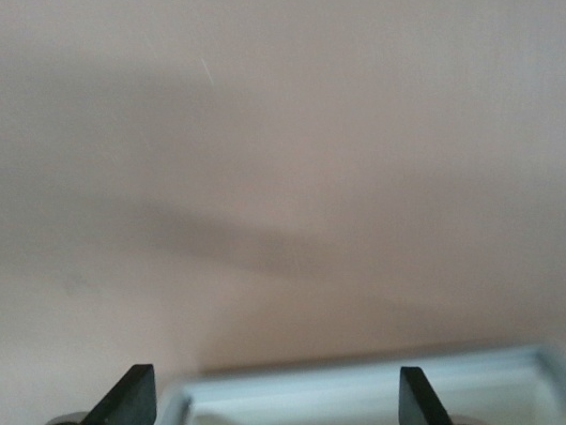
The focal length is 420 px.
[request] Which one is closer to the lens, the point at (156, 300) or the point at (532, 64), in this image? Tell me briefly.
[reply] Closer: the point at (532, 64)
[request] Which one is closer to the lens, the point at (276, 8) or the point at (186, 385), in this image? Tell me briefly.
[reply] Closer: the point at (276, 8)
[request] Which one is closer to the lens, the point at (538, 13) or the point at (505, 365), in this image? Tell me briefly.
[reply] Closer: the point at (538, 13)
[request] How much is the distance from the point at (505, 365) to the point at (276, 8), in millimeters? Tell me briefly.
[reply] approx 269 millimeters
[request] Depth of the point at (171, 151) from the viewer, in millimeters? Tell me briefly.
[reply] Maybe 265 millimeters.
